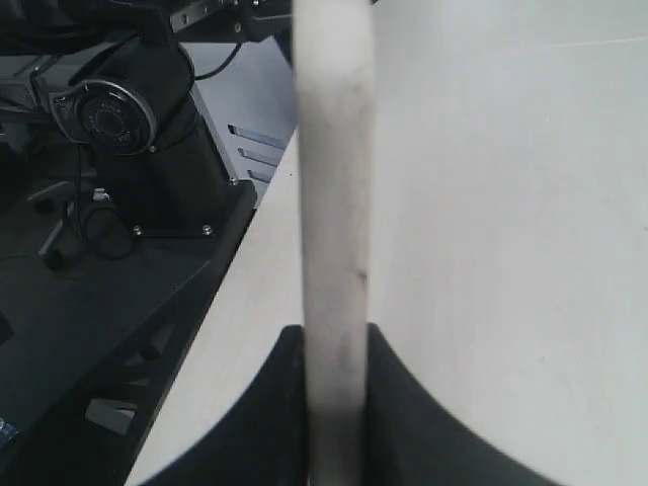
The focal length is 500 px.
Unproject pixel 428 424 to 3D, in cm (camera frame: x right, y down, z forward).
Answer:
(1.6, 3.0, 7.5)

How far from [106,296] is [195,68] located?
39.82 inches

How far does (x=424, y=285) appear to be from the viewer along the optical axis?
15.52 inches

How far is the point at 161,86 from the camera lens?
0.382m

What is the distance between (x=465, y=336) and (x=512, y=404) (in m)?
0.055

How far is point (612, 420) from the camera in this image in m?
0.293

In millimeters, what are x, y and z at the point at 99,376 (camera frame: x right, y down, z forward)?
(-175, 120, 395)

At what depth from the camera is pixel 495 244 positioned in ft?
1.352

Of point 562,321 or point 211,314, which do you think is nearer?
point 562,321

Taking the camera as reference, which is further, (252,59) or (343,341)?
(252,59)

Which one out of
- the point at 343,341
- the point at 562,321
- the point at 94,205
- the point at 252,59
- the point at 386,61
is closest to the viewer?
the point at 343,341

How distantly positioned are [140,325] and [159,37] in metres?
0.223

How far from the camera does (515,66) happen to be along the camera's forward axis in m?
0.632

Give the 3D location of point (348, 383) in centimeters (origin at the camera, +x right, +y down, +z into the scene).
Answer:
(0.4, 2.7, 8.4)

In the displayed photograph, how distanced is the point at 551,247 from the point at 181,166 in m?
0.306

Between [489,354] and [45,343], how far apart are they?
1.148ft

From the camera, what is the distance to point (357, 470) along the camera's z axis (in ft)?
0.304

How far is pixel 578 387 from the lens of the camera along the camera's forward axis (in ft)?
1.021

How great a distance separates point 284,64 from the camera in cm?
129.5

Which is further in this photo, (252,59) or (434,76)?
(252,59)

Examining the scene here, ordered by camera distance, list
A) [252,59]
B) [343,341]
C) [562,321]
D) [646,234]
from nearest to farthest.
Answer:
[343,341], [562,321], [646,234], [252,59]

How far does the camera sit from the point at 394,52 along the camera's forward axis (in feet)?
2.419

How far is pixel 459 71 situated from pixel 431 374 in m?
0.447
